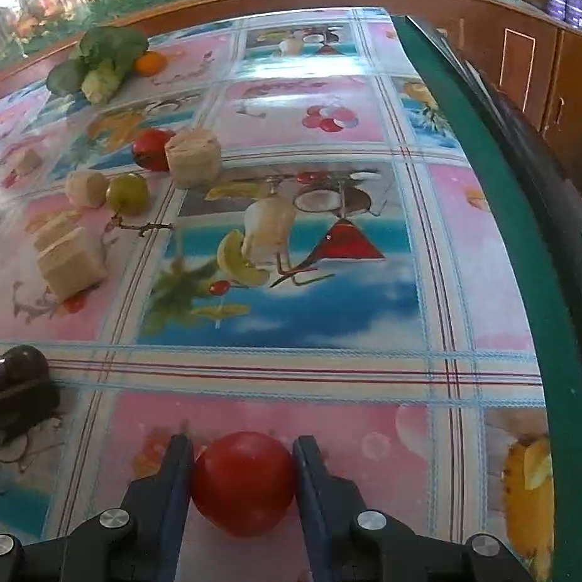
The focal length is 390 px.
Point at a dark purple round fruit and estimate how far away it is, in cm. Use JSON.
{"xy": [22, 364], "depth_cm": 15.1}
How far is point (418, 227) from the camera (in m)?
0.166
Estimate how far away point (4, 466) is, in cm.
15.0
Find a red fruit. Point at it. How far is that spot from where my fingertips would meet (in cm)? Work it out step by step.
Where the fingertips would meet: pixel (241, 452), depth: about 12.9 cm
Red fruit: pixel (242, 477), depth: about 10.2 cm
Forward = object depth - fingertip depth = 10.2 - 12.9 = -2.7 cm
Right of the fingertips: about 0.0 cm
Down from the fingertips: about 0.0 cm
Distance = sqrt(forward^2 + right^2 + down^2) = sqrt((-2.7)^2 + 0.0^2 + 0.0^2) = 2.7 cm
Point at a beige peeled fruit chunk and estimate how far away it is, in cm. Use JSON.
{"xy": [85, 188], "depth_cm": 21.6}
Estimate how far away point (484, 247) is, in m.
0.153
